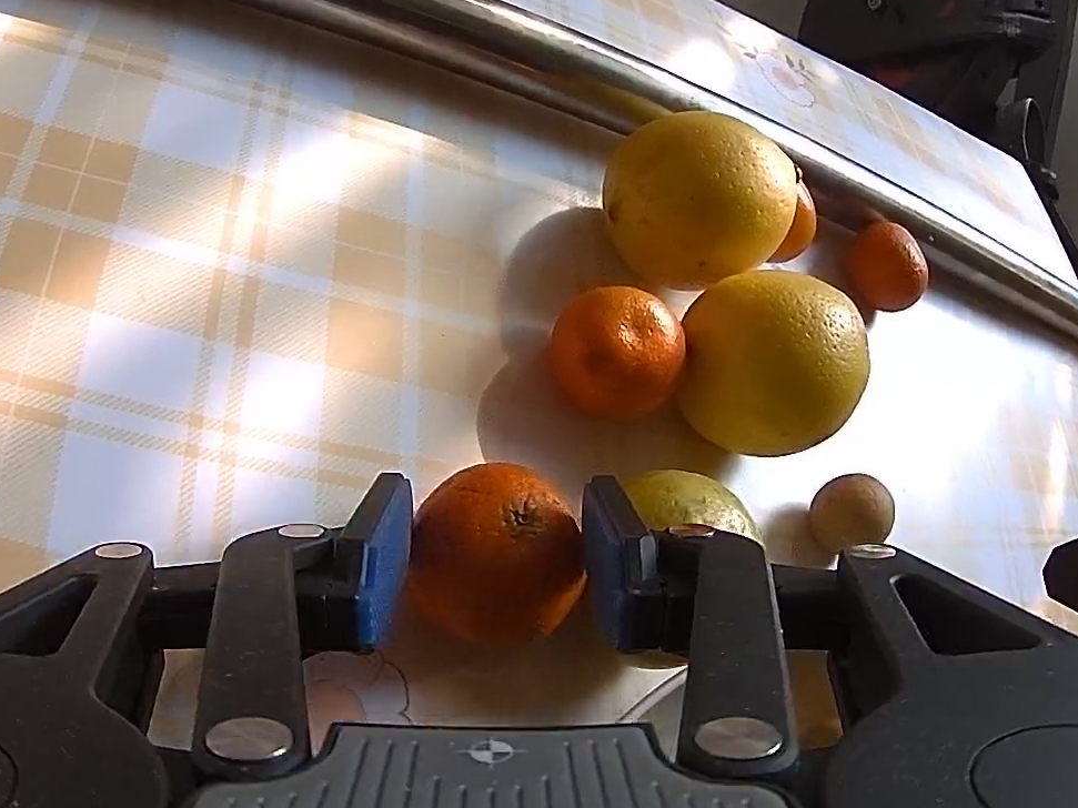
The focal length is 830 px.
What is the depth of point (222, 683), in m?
0.068
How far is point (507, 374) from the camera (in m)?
0.217
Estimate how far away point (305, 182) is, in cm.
21.7
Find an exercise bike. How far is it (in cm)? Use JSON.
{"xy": [987, 14], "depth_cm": 97.9}
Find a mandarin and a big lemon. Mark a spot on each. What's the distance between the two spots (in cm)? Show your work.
Mandarin: at (617, 350), depth ≈ 20.5 cm
Big lemon: at (776, 361), depth ≈ 20.6 cm
Difference in the image plane ≈ 4.2 cm
Depth difference = 20.6 - 20.5 = 0.1 cm
Total distance = √(difference in the image plane² + depth difference²) = √(4.2² + 0.1²) = 4.2 cm
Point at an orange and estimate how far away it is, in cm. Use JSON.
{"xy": [501, 549], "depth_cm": 14.1}
